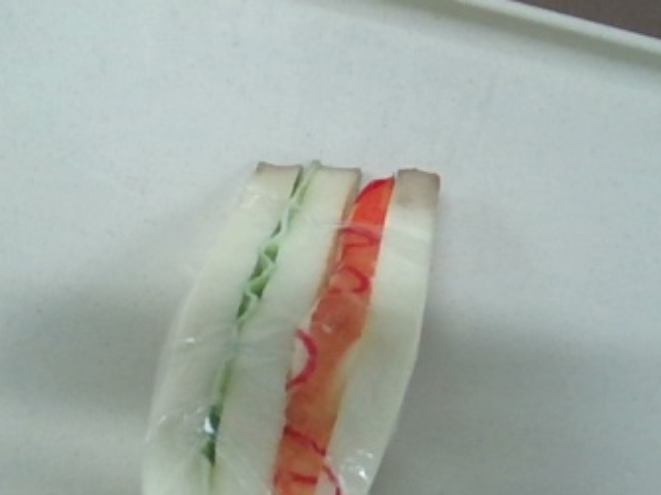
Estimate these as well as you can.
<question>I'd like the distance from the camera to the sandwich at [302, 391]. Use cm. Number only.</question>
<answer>13.9</answer>
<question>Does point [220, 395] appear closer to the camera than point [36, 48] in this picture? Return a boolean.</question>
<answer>True</answer>
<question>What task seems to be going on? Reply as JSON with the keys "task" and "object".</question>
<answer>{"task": "probably picking up or placing an item", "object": "wrapped sandwich"}</answer>
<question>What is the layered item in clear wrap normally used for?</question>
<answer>Eating, as a snack or meal</answer>
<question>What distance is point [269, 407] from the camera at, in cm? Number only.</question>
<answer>13.5</answer>
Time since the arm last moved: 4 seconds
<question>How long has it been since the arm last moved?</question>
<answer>It has been 4 seconds since the arm last moved.</answer>
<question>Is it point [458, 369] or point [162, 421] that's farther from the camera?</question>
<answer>point [458, 369]</answer>
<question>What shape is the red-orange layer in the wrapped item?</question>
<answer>A long, narrow strip</answer>
